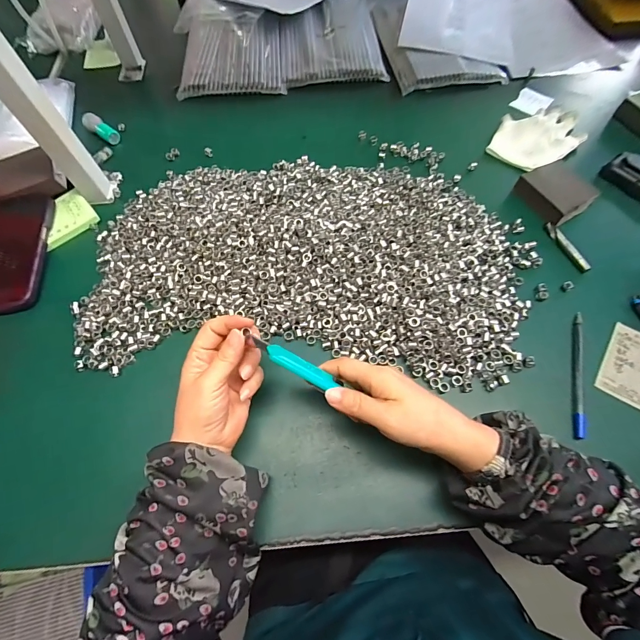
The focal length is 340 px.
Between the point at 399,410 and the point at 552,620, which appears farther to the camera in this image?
the point at 552,620

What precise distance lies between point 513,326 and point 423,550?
0.302 metres

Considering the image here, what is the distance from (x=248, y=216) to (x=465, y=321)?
293mm

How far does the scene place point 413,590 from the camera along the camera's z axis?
319mm

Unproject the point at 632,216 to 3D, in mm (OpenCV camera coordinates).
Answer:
(442, -146, 485)

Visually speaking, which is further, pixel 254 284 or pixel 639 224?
pixel 639 224

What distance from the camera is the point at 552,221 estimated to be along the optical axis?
0.445 meters

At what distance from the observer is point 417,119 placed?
57.1 centimetres

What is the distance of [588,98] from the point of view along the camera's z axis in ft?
2.673

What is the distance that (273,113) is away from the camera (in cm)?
59.5

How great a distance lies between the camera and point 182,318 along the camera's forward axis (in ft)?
1.296

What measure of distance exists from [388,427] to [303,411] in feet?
0.385

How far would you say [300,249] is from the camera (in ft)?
1.321

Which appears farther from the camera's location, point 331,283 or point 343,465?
point 331,283

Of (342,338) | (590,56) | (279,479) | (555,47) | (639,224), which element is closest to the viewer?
(279,479)

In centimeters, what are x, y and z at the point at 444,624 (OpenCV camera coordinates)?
(9.0, 22.0, 24.7)

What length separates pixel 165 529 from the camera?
10.10 inches

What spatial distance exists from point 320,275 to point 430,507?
0.260 m

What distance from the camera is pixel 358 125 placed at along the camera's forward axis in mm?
575

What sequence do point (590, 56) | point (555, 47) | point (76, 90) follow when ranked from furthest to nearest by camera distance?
point (555, 47) → point (590, 56) → point (76, 90)

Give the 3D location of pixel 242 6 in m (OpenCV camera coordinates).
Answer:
(-0.152, -0.613, 0.668)

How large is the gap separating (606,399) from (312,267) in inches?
13.59

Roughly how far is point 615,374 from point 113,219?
0.632 m
